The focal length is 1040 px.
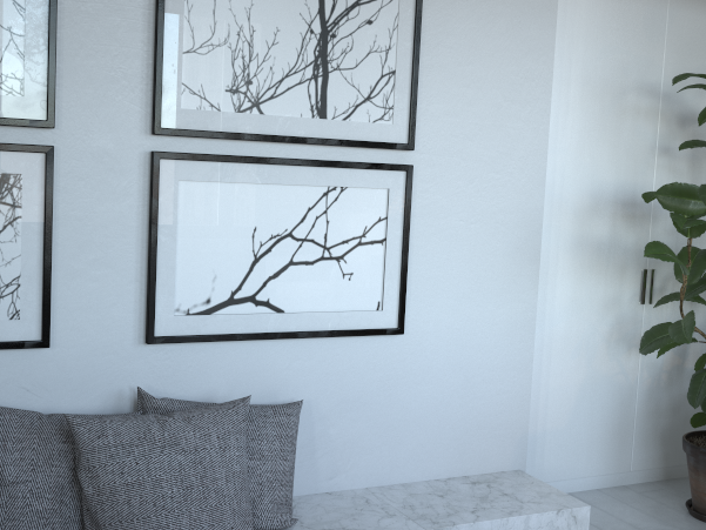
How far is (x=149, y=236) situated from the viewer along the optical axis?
2.85 meters

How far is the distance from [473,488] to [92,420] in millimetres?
1250

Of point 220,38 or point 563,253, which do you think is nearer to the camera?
point 220,38

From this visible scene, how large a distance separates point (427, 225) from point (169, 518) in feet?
3.90

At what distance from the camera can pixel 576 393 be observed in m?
3.69

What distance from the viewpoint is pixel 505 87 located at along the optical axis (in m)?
3.29

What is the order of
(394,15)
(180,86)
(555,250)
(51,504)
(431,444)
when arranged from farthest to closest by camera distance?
(555,250) → (431,444) → (394,15) → (180,86) → (51,504)

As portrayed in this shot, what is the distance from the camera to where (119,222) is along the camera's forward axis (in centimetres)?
283

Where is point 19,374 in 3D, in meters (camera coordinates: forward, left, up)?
(2.76, 0.86, -0.28)

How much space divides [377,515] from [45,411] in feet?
3.15

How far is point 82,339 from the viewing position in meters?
2.82

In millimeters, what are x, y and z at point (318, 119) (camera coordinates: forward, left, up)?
(3012, 96, 419)

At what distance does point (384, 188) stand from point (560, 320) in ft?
2.98

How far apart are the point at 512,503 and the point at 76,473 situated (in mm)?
1284

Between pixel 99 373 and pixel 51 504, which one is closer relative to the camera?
pixel 51 504

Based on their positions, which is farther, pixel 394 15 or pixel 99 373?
pixel 394 15

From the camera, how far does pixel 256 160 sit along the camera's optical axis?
294cm

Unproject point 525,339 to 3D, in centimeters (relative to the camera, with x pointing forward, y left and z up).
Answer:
(344, -58, -25)

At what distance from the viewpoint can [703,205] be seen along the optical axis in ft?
10.6

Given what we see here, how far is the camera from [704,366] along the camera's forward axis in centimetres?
367

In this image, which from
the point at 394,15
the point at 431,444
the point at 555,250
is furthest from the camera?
the point at 555,250

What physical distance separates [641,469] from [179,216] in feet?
6.76

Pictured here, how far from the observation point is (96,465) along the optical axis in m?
2.60
